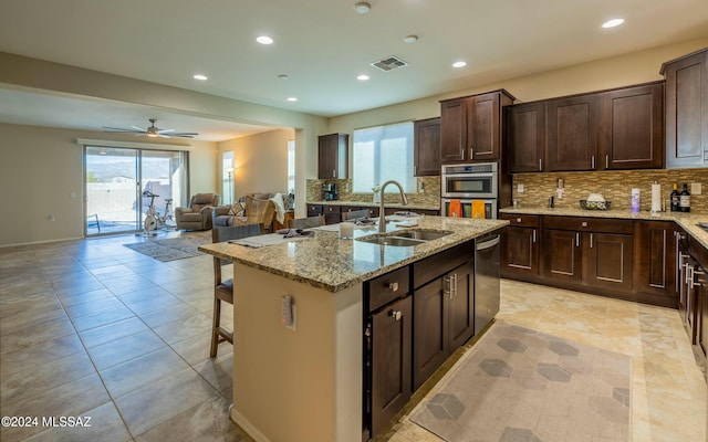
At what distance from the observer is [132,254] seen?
20.8 ft

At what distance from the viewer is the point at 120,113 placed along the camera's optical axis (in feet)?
21.7

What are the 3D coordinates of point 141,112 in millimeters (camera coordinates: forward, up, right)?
(6496, 2091, -4087)

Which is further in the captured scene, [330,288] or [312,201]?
[312,201]

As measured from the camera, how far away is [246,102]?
584cm

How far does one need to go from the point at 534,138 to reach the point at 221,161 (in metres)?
9.48

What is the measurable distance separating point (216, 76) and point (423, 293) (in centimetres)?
417

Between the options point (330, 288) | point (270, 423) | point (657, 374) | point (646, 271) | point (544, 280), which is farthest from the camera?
point (544, 280)

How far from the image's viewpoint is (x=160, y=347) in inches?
105

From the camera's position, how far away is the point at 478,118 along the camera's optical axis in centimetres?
448

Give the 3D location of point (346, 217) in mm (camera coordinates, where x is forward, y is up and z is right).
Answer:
(3432, 39, -73)

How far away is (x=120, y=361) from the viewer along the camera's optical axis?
2453mm

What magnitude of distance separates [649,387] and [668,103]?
111 inches

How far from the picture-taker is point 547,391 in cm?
207

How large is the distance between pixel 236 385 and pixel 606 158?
14.4 ft

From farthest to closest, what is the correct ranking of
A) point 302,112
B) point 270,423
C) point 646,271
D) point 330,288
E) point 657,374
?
1. point 302,112
2. point 646,271
3. point 657,374
4. point 270,423
5. point 330,288

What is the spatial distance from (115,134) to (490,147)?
934 centimetres

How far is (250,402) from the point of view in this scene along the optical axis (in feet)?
5.66

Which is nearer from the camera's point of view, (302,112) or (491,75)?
(491,75)

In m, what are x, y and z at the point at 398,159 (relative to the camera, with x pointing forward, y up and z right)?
(6.09, 1.10, 0.81)

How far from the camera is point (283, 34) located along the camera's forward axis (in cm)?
333

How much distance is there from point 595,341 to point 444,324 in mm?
1518

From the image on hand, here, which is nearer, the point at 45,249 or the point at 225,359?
the point at 225,359
